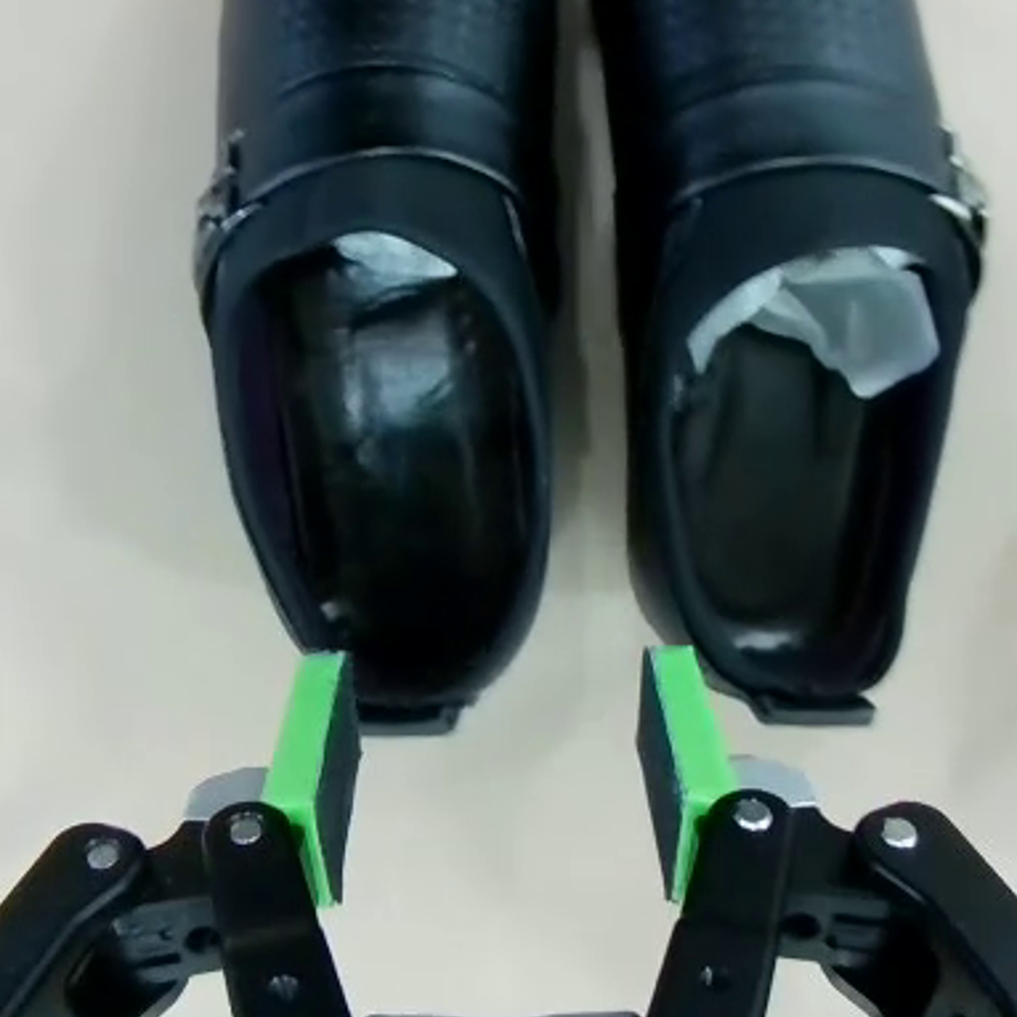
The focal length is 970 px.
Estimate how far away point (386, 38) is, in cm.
18.1
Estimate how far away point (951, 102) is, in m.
0.25
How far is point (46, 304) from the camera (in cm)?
27.3
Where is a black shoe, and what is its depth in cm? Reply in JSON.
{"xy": [375, 240], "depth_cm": 16.8}
